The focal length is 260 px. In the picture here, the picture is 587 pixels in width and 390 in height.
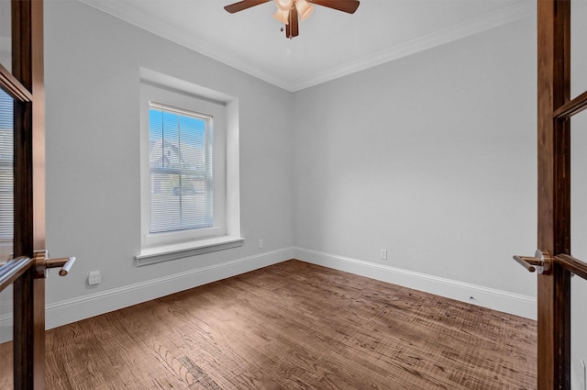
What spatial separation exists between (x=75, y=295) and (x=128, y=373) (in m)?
1.00

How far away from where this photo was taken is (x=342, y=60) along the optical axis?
320 centimetres

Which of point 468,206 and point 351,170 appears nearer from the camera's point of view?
point 468,206

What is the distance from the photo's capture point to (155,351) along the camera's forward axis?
68.1 inches

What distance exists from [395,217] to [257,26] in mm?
2470

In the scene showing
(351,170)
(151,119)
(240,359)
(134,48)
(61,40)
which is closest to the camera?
(240,359)

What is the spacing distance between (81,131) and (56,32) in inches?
29.1

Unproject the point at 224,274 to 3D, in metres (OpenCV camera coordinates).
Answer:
(-0.83, 0.96, 3.13)

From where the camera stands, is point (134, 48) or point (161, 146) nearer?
point (134, 48)

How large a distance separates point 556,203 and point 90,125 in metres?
2.86

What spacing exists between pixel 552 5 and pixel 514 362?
1937mm

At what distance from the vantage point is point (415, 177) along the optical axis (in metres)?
2.83

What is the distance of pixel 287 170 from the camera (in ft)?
12.9

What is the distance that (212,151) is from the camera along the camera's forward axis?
11.1 feet

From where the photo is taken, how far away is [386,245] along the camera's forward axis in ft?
9.99

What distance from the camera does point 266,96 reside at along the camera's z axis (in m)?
3.64

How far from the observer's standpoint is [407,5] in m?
2.26

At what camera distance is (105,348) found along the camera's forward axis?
1761mm

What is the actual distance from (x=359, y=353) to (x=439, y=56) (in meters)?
2.83

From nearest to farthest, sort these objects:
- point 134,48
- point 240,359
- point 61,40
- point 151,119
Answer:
point 240,359 → point 61,40 → point 134,48 → point 151,119

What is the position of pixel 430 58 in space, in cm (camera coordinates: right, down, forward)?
(142, -142, 271)

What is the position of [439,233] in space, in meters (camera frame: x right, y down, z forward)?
(1.50, 0.40, 2.68)

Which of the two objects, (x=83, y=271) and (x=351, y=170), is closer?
(x=83, y=271)
